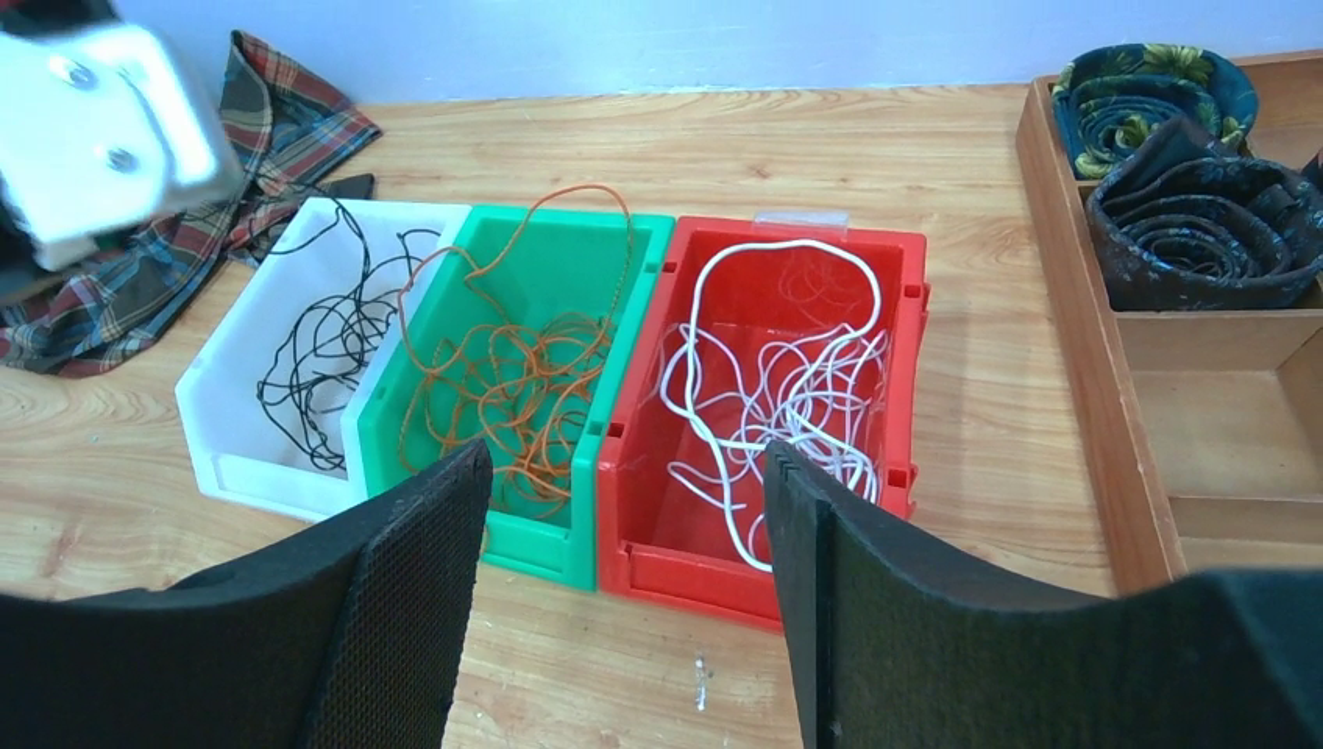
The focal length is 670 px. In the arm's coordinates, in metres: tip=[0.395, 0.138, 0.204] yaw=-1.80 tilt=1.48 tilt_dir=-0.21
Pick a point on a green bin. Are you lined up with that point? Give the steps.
Green bin: at (539, 539)
Where the gripper would land if lowered straight down: (725, 649)
Offset right in the picture ≈ -0.077 m
Offset up in the picture ≈ 0.041 m
Picture right, in the arm's axes = (cos(yaw), sin(yaw)) = (cos(-1.80), sin(-1.80)) = (-0.227, -0.974)
Picture up, in the arm's axes = (-sin(yaw), cos(yaw)) = (0.974, -0.227)
Move = offset right × picture right + offset up × picture up = -0.077 × (-0.227, -0.974) + 0.041 × (0.974, -0.227) = (0.057, 0.066) m
New position = tip + move = (0.395, 0.138) + (0.057, 0.066) = (0.452, 0.204) m
Length of the move = √(0.057² + 0.066²) = 0.087 m
Lined up (within 0.02 m)? 0.087 ≥ 0.02, so no
